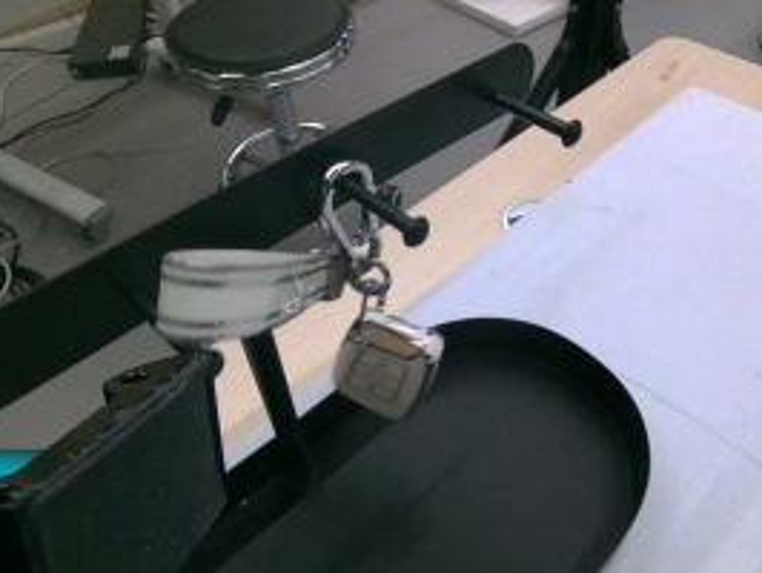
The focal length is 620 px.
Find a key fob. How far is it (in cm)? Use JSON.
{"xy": [391, 350], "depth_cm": 23.6}
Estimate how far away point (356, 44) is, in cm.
191.7
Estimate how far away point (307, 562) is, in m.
0.294
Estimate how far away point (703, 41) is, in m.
1.956
